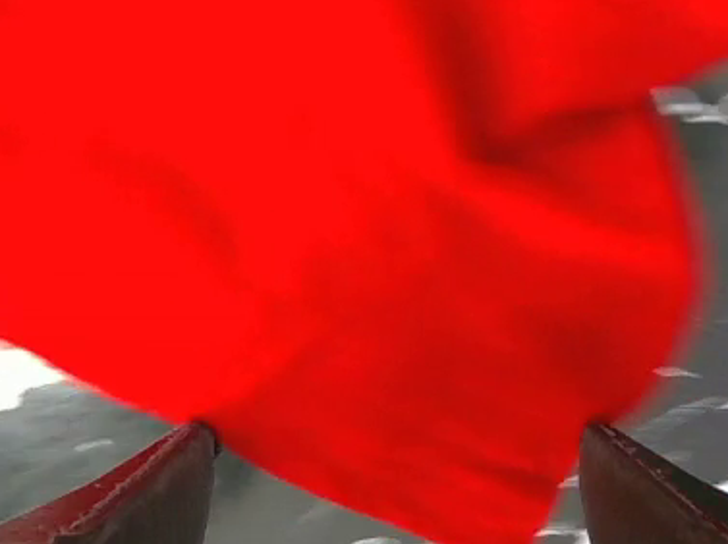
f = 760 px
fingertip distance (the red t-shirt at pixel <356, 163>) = 5.4 cm.
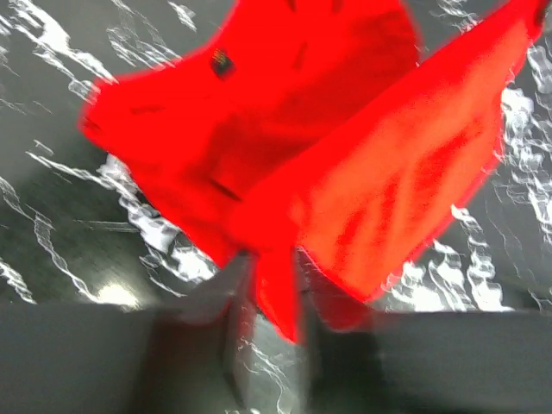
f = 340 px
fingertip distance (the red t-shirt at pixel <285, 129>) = 12.0 cm.
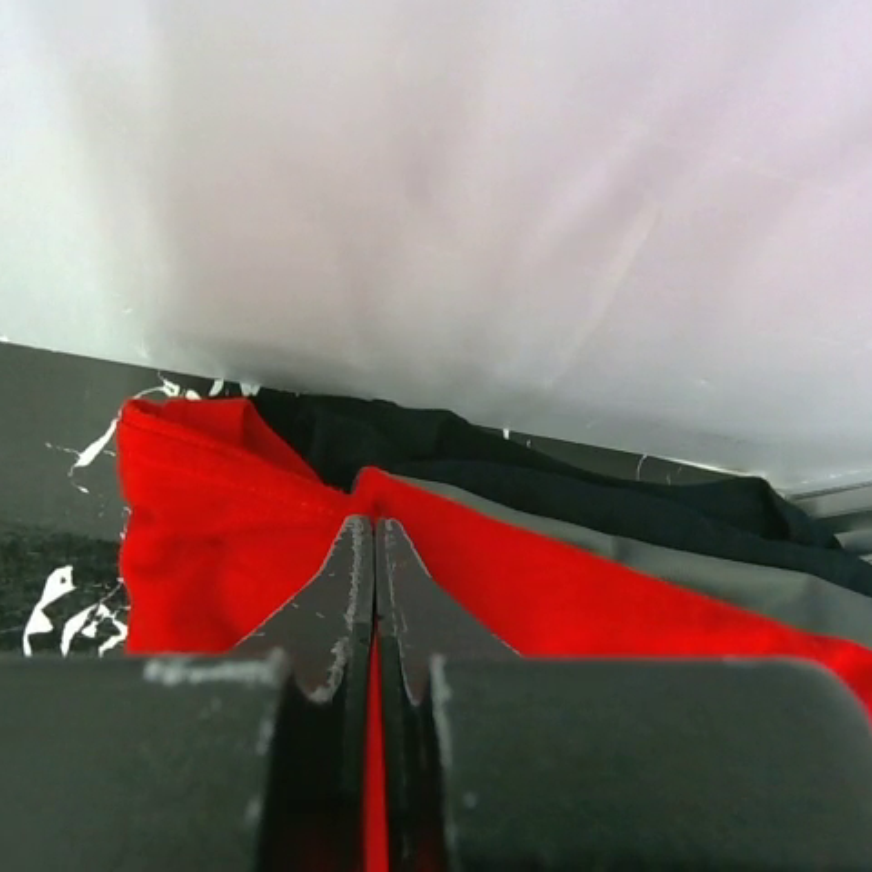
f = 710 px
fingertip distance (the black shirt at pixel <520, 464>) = 11.8 cm.
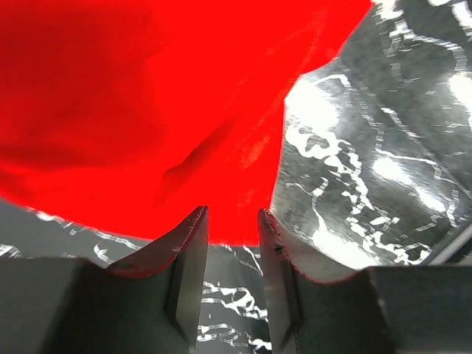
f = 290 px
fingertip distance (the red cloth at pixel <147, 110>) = 9.4 cm.
